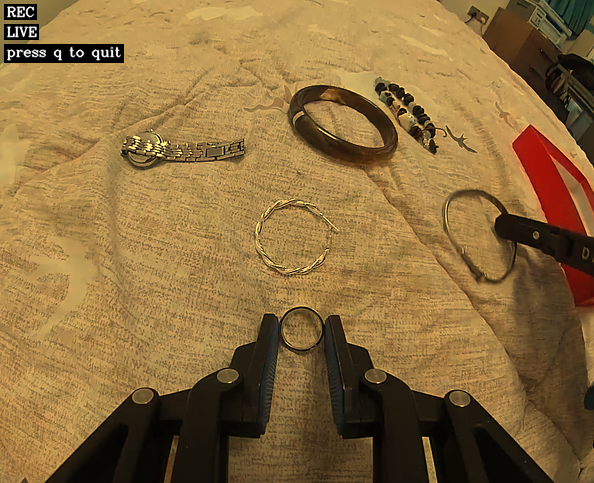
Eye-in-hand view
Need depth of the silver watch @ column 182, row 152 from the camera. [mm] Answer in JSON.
{"result_mm": 142}
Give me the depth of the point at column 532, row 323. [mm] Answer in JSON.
{"result_mm": 136}
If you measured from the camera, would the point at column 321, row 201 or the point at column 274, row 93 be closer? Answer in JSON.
{"result": "point at column 321, row 201"}
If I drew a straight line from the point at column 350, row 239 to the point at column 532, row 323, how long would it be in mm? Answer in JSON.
{"result_mm": 147}
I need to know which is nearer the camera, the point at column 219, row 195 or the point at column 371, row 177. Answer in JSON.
{"result": "point at column 219, row 195"}
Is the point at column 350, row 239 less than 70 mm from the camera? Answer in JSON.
{"result": false}
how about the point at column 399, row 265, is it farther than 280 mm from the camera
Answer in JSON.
{"result": false}
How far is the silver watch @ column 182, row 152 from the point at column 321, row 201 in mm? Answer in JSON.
{"result_mm": 83}
